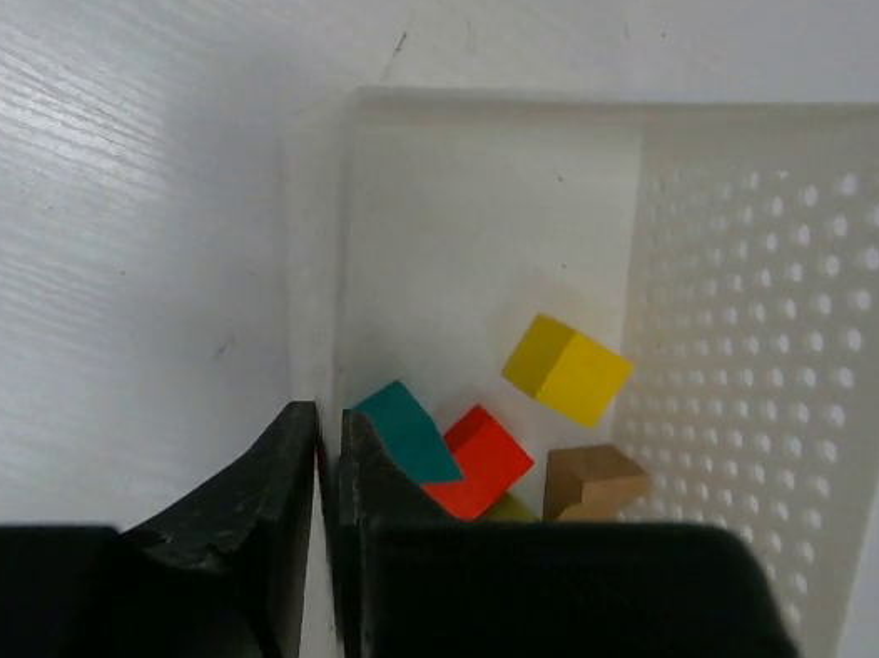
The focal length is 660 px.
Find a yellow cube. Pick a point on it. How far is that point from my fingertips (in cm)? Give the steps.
Where the fingertips would meet: pixel (325, 421), depth ≈ 14.9 cm
Yellow cube: pixel (558, 366), depth ≈ 20.4 cm
Forward = object depth − fingertip depth = 20.4 − 14.9 = 5.5 cm
Right of the fingertips ≈ 7.0 cm
Down from the fingertips ≈ -1.1 cm
Total distance = √(forward² + right² + down²) = √(5.5² + 7.0² + (-1.1)²) = 9.0 cm
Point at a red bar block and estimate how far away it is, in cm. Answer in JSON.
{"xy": [492, 460], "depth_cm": 21.9}
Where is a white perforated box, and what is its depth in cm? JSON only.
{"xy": [707, 237], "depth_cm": 19.3}
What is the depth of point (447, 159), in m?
0.20
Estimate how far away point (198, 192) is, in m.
0.19
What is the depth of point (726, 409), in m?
0.19
